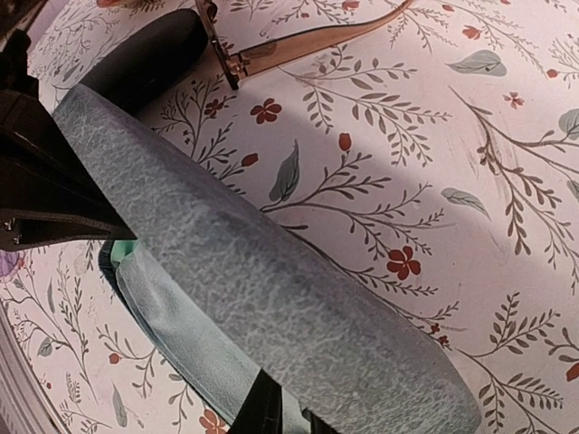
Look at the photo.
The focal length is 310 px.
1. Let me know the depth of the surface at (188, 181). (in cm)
6.5cm
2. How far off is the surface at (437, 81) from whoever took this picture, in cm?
13.5cm
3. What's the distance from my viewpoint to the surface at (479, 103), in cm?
12.6cm
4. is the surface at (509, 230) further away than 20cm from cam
nope
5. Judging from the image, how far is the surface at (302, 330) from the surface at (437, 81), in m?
0.143m
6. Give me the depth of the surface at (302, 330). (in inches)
1.9in
